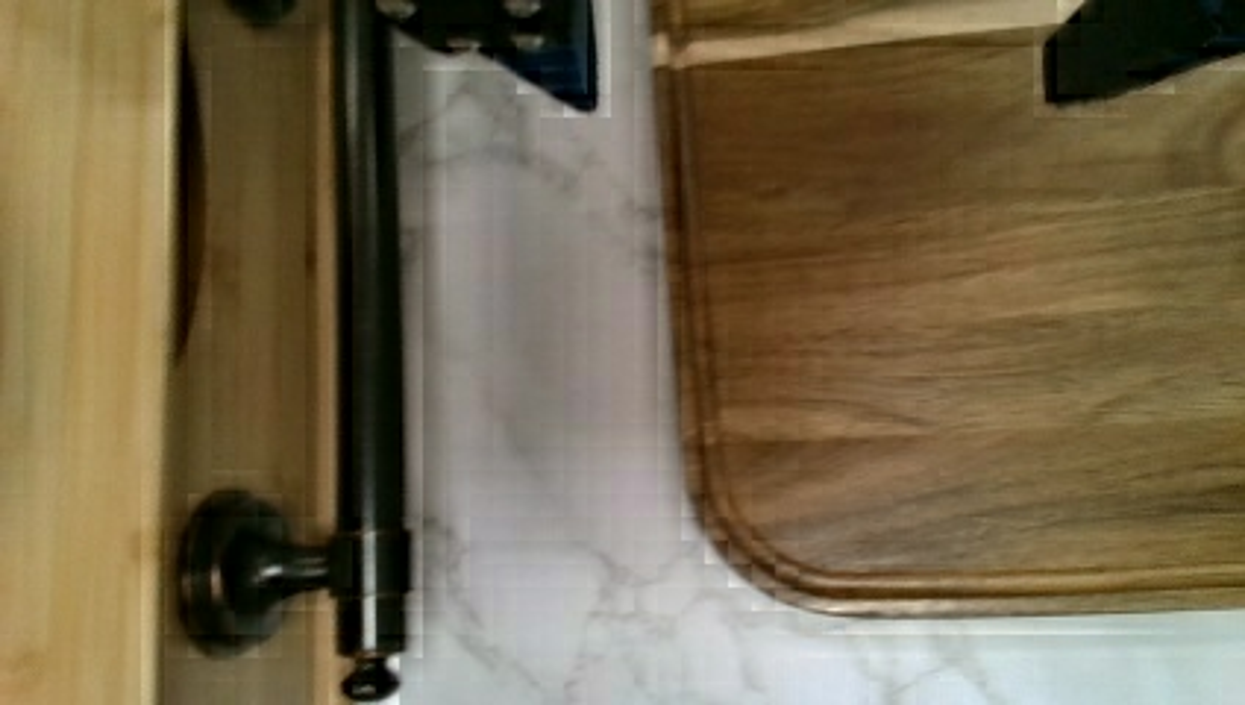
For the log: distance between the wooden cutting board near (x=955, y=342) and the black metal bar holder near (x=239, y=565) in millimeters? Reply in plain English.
Close to 253 mm.

